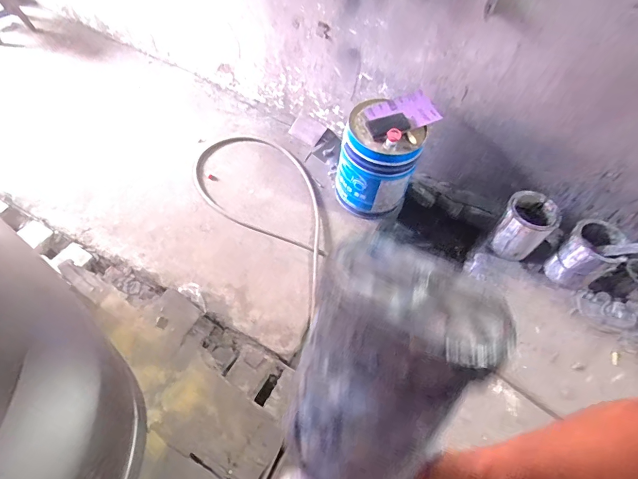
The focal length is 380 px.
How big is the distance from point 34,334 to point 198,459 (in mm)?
727

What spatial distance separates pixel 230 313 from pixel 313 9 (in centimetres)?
108.2

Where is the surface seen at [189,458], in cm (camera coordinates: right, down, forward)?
(-33.8, 56.8, 99.4)

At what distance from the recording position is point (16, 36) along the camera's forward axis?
2.056m

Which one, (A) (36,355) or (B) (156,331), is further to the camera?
(B) (156,331)

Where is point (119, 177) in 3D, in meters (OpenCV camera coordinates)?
(-0.818, -0.253, 1.565)

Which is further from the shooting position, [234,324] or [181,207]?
[181,207]

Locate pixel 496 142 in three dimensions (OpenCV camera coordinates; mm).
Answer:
(620, -339, 1332)

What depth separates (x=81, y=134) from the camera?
179.4cm

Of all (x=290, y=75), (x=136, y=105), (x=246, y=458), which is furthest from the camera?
(x=136, y=105)

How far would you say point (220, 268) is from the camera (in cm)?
134.5

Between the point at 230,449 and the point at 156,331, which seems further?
the point at 156,331

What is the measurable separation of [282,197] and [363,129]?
0.455m

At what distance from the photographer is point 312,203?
1.517m

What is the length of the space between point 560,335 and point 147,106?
2.010 m

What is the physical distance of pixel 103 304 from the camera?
120.6cm

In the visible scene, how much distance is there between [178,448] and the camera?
1.001 m

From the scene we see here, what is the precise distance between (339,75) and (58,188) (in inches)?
47.82

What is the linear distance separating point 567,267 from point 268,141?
125.4 cm

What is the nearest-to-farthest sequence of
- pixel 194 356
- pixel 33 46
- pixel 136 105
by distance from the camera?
pixel 194 356 → pixel 136 105 → pixel 33 46

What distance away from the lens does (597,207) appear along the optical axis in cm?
134.6

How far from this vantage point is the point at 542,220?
1325mm

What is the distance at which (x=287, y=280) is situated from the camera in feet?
4.347
